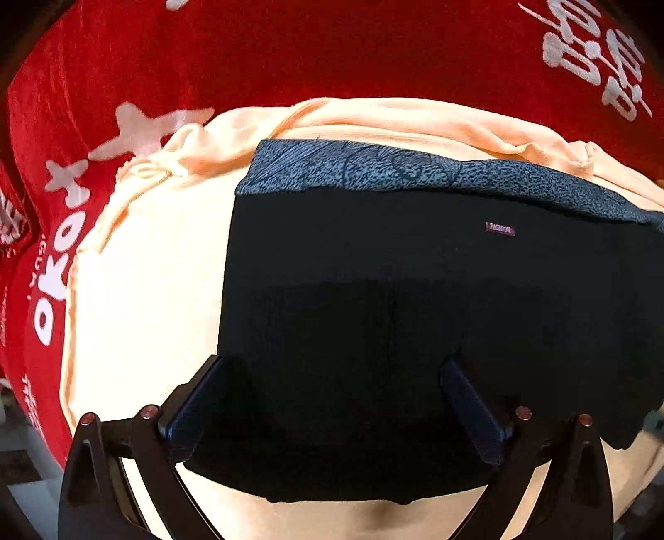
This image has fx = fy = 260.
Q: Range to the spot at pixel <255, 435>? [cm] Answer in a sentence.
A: That's 10.2 centimetres.
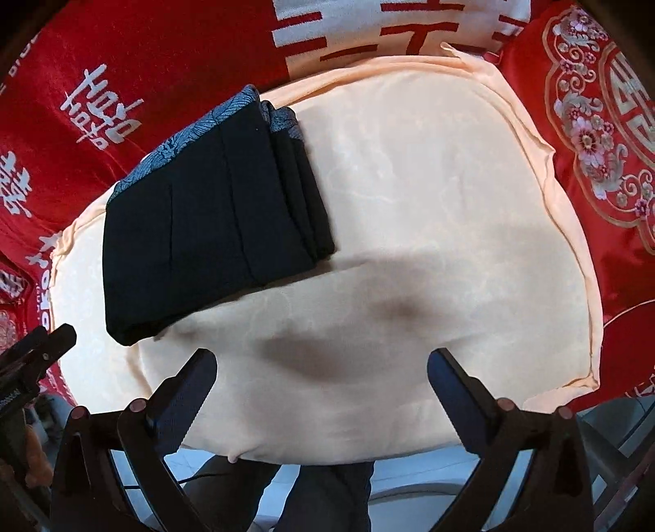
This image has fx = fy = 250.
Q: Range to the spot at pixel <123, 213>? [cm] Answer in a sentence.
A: That's 22.0 centimetres.
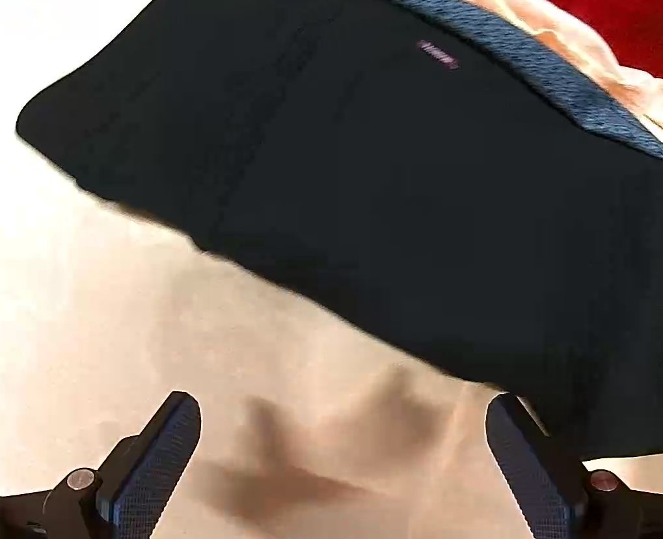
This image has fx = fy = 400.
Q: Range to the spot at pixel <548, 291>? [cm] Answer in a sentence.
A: That's 19.1 centimetres.
